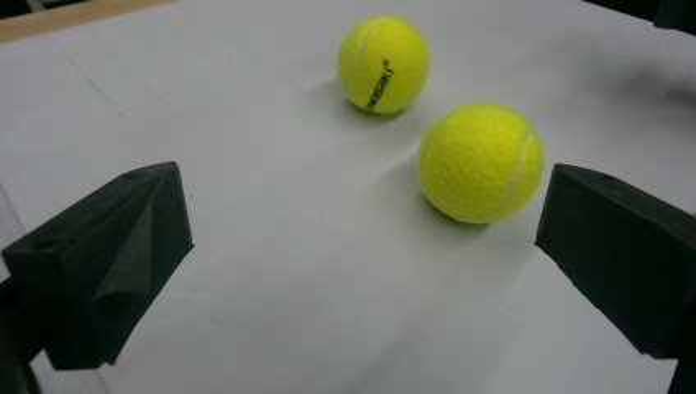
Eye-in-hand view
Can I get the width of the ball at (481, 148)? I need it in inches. 2.5 inches.
